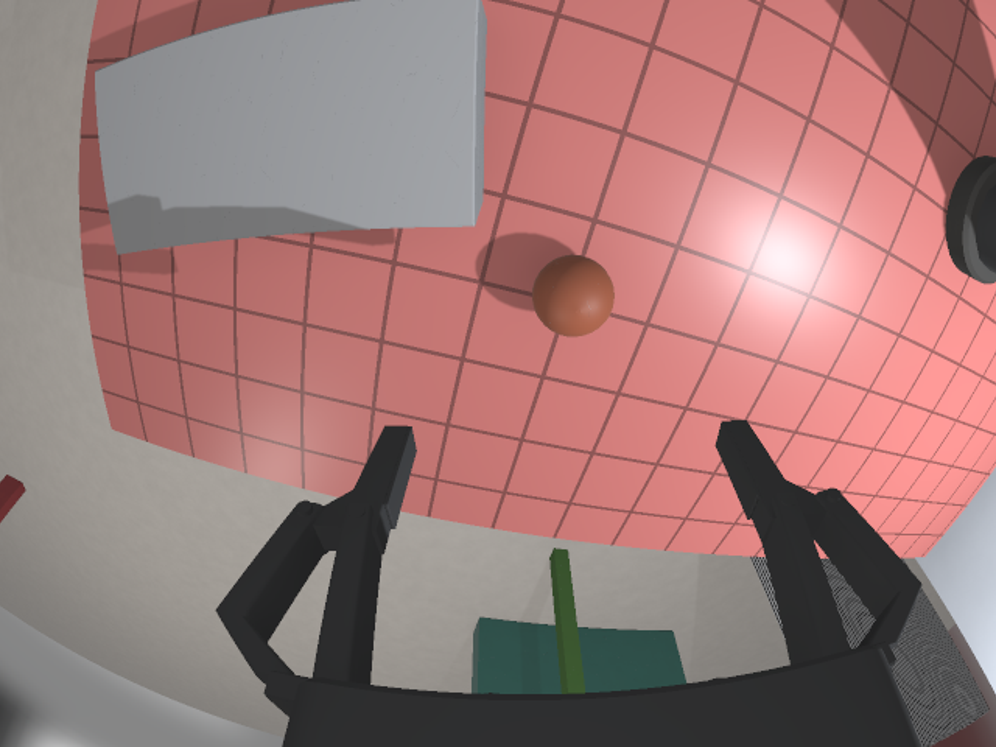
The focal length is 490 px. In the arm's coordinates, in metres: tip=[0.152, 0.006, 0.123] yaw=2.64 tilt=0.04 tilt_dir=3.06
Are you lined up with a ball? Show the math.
Ball: at (573, 296)
Going straight down, the gripper lands at: (549, 322)
Gap right in the picture ≈ 0.010 m
Gap up in the picture ≈ 0.015 m
Picture right, in the arm's axes = (cos(yaw), sin(yaw)) = (cos(2.64), sin(2.64)) = (-0.877, 0.481)
Picture up, in the arm's axes = (-sin(yaw), cos(yaw)) = (-0.481, -0.877)
Move = gap right × picture right + gap up × picture up = 0.010 × (-0.877, 0.481) + 0.015 × (-0.481, -0.877) = (-0.016, -0.008) m
Goal = tip + move = (0.152, 0.006) + (-0.016, -0.008) = (0.136, -0.002) m
Length of the move = √((-0.016)² + (-0.008)²) = 0.018 m
Lined up (within 0.02 m)? 0.018 < 0.02, so yes
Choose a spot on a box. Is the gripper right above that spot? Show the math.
Box: at (299, 125)
Going straight down, the gripper lands at: (549, 322)
Gap right in the picture ≈ -0.095 m
Gap up in the picture ≈ 0.098 m
Picture right, in the arm's axes = (cos(yaw), sin(yaw)) = (cos(2.64), sin(2.64)) = (-0.877, 0.481)
Picture up, in the arm's axes = (-sin(yaw), cos(yaw)) = (-0.481, -0.877)
Move = gap right × picture right + gap up × picture up = -0.095 × (-0.877, 0.481) + 0.098 × (-0.481, -0.877) = (0.036, -0.132) m
Goal = tip + move = (0.152, 0.006) + (0.036, -0.132) = (0.188, -0.126) m
Length of the move = √(0.036² + (-0.132)²) = 0.137 m
Lined up (within 0.02 m)? 0.137 ≥ 0.02, so no
